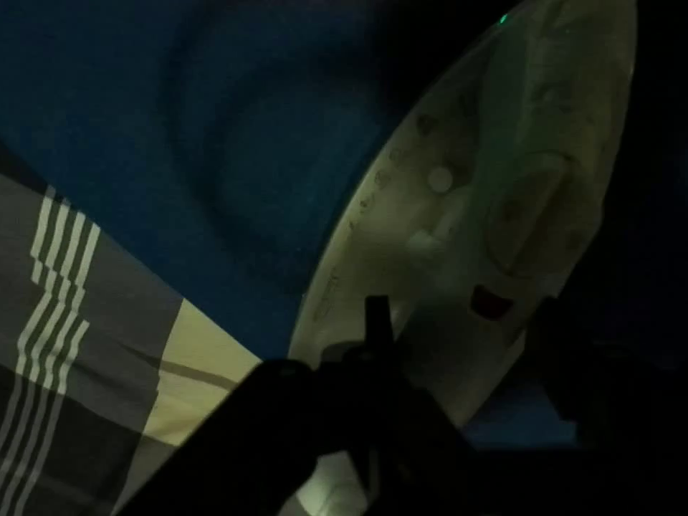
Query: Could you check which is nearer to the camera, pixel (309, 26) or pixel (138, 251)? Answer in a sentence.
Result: Between pixel (309, 26) and pixel (138, 251), the one that comes first in depth is pixel (309, 26).
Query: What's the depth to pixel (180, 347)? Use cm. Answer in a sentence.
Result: In camera coordinates, pixel (180, 347) has a depth of 35.3 cm.
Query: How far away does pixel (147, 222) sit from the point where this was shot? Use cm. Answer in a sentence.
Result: Relative to the camera, pixel (147, 222) sits at a depth of 31.4 cm.
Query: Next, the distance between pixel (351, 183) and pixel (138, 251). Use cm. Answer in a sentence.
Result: From pixel (351, 183) to pixel (138, 251) it is 14.1 cm.
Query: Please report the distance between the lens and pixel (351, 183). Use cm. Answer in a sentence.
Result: Pixel (351, 183) is at a depth of 27.6 cm.
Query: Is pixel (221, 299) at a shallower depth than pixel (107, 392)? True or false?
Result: True.
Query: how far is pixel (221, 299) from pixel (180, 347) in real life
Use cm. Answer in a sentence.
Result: The straight-line distance between pixel (180, 347) and pixel (221, 299) is 5.7 cm.
